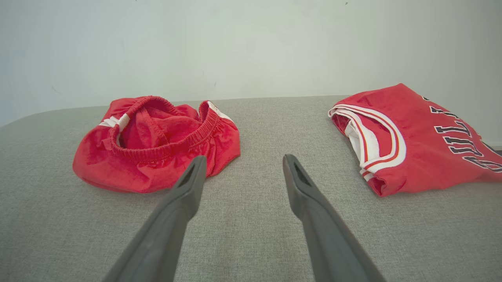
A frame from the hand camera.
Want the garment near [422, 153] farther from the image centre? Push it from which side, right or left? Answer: Left.
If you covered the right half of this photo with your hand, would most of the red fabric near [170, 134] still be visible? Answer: Yes.
